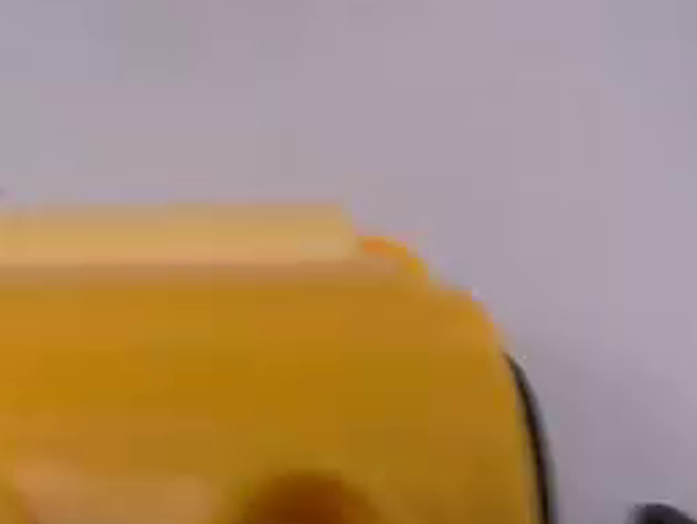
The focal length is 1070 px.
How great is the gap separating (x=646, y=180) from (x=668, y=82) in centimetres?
1.5

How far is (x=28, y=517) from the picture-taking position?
0.203 ft

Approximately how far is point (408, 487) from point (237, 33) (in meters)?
0.081

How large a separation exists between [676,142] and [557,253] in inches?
0.87

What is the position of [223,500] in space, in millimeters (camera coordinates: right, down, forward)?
(-8, 14, 64)

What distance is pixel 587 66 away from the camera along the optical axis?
136mm

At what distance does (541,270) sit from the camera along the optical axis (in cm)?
12.2

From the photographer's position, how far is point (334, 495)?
0.065m

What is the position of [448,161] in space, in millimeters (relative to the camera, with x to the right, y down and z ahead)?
(11, -12, 127)

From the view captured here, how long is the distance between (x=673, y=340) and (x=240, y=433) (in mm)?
67

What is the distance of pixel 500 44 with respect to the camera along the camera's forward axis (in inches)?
5.37

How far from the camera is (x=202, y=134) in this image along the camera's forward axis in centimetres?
12.6

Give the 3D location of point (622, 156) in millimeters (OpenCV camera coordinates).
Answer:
(31, -13, 130)

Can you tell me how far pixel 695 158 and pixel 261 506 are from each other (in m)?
0.084

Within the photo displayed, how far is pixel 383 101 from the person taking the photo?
131 mm

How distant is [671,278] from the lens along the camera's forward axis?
12.3 centimetres

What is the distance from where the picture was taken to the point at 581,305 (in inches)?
4.73

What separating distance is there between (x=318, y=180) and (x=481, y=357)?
0.172ft
